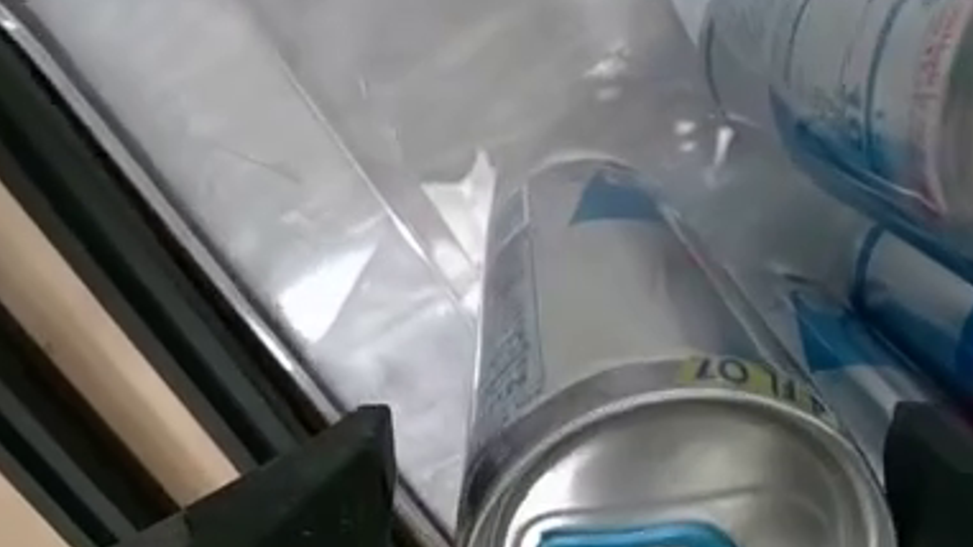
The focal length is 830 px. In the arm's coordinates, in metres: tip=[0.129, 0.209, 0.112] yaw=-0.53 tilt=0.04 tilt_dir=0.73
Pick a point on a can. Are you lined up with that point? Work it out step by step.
Can: pixel (672, 504)
Spot straight below the gripper: (644, 451)
Gap right in the picture ≈ 0.002 m
Gap up in the picture ≈ 0.000 m
Picture right, in the arm's axes = (cos(yaw), sin(yaw)) = (cos(-0.53), sin(-0.53)) = (0.863, -0.506)
Picture up, in the arm's axes = (-sin(yaw), cos(yaw)) = (0.506, 0.863)
Move = gap right × picture right + gap up × picture up = 0.002 × (0.863, -0.506) + 0.000 × (0.506, 0.863) = (0.002, -0.001) m
Goal = tip + move = (0.129, 0.209) + (0.002, -0.001) = (0.131, 0.208) m
Length of the move = √(0.002² + (-0.001)²) = 0.002 m
Lined up (within 0.02 m)? 0.002 < 0.02, so yes
